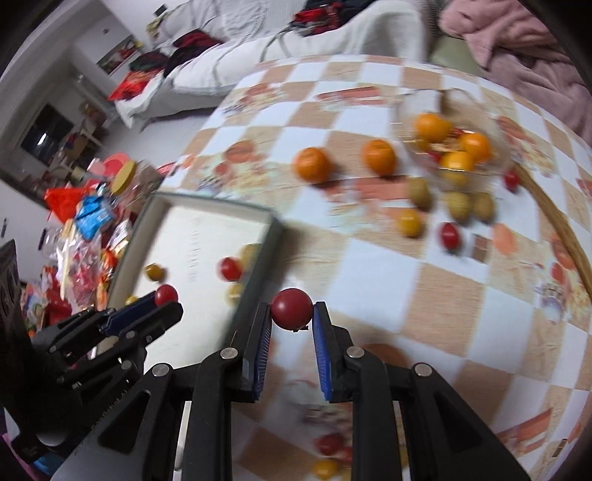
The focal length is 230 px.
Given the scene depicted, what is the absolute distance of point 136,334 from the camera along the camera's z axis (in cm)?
11.2

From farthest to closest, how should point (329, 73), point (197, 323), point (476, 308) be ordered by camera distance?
point (329, 73) → point (197, 323) → point (476, 308)

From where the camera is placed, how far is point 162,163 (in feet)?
4.811

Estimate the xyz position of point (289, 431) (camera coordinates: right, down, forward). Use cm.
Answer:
(-0.1, 15.5, 15.2)

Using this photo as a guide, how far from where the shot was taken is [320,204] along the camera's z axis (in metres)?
0.217

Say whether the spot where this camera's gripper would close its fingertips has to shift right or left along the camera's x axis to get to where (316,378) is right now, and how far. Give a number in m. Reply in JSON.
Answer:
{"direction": "right", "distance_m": 0.020}

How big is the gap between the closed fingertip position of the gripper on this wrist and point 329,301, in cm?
6.2

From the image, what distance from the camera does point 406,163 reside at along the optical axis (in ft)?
0.652

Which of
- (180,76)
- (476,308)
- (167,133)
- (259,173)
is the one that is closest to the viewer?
(476,308)

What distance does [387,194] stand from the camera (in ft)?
0.643

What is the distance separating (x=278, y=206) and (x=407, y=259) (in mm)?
136

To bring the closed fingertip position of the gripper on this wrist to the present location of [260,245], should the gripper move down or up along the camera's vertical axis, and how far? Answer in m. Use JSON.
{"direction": "up", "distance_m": 0.042}

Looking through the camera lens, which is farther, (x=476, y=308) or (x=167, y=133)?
(x=167, y=133)

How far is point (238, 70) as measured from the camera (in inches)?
30.85

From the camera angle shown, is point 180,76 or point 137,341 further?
point 180,76

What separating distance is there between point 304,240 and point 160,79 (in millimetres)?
1936

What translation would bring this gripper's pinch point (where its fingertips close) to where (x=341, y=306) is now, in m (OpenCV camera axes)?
(0.040, 0.008, 0.049)

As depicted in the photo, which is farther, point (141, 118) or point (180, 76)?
point (141, 118)

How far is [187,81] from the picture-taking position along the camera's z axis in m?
0.964

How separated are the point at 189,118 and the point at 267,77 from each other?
5.574ft

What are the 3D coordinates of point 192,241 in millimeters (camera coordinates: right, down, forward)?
(-116, -14, 252)

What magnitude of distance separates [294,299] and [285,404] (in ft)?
0.386

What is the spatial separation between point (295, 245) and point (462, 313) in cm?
16.1

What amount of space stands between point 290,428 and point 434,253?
0.637 ft

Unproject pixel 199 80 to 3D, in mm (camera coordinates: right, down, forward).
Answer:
(-510, -961, 925)

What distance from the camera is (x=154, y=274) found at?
0.240 metres

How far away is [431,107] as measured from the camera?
0.183 meters
